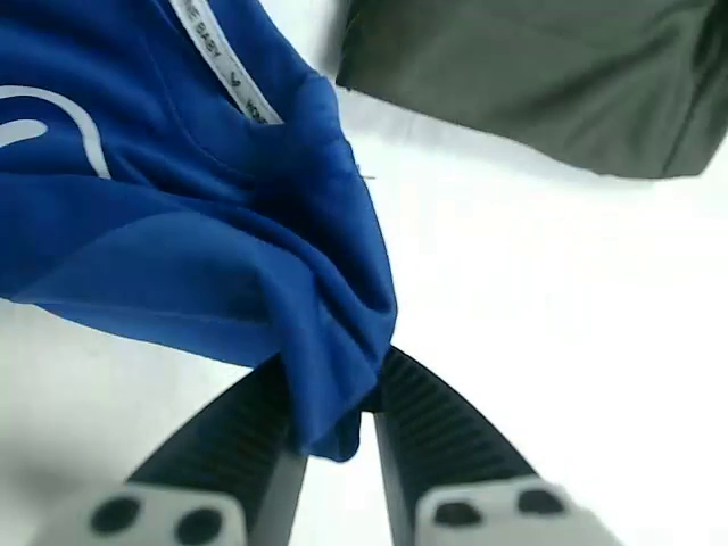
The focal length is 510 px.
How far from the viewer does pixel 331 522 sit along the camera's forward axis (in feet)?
0.860

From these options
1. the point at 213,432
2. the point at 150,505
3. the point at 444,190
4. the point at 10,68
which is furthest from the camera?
the point at 444,190

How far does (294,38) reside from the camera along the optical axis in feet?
0.669

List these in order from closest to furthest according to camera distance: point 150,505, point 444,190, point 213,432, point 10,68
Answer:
point 150,505
point 213,432
point 10,68
point 444,190

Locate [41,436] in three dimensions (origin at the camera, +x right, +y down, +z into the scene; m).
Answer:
(-0.156, 0.076, 0.239)

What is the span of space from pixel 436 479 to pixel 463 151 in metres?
0.163

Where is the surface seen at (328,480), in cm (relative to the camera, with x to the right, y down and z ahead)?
(-2.4, 10.3, 25.6)

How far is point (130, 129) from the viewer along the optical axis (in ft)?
0.594

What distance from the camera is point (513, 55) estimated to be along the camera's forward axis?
0.620 ft

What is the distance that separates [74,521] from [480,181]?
0.632ft

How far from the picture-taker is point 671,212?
0.234 meters

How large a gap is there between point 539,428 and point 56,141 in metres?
0.242

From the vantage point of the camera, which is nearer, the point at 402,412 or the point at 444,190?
the point at 402,412

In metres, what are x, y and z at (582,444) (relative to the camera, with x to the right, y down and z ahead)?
(0.105, 0.087, 0.262)

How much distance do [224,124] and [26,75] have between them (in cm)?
6.8

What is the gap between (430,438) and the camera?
9.7 cm

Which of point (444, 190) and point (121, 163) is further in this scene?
point (444, 190)

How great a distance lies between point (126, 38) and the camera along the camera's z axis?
0.574 feet

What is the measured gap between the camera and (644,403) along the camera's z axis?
259 mm

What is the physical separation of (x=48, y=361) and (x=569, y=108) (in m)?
0.246

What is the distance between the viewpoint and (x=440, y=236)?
0.754ft

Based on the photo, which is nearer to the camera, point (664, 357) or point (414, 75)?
point (414, 75)

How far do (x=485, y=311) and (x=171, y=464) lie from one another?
0.583ft
